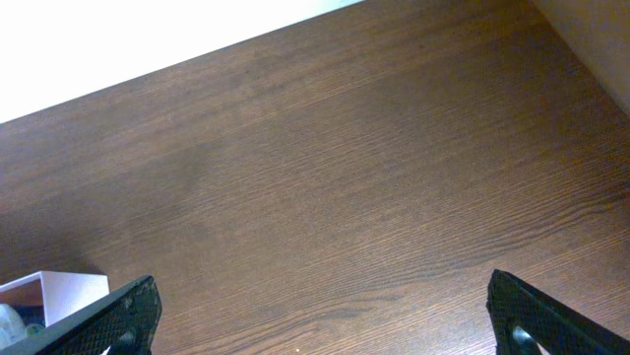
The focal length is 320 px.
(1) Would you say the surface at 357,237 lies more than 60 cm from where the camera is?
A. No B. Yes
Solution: A
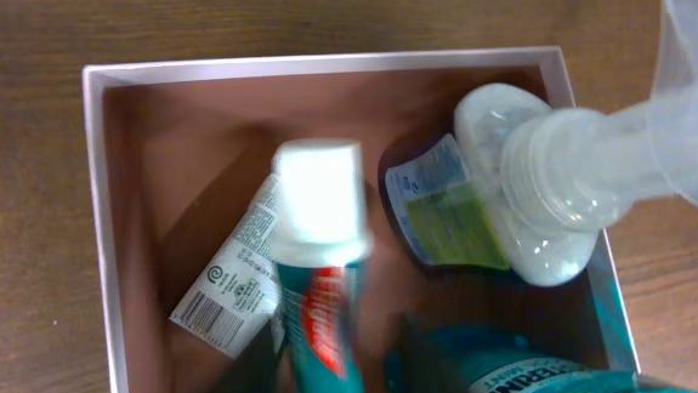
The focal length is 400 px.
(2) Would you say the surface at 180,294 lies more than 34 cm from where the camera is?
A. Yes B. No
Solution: B
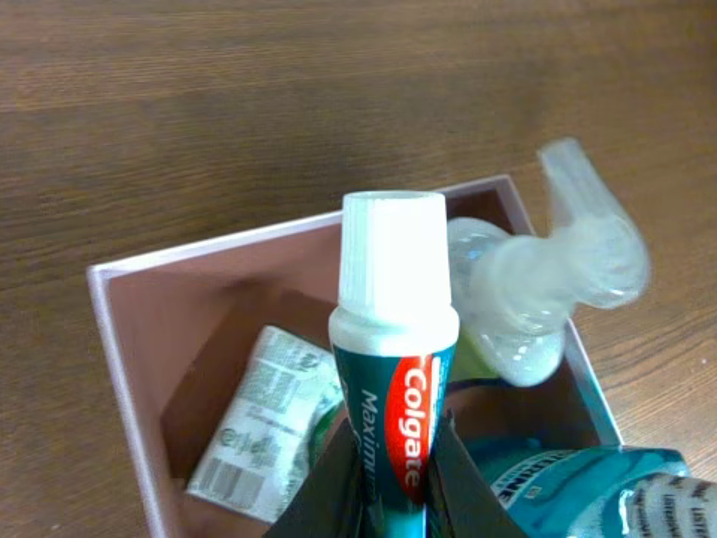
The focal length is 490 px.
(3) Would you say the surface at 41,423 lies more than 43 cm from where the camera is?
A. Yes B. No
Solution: B
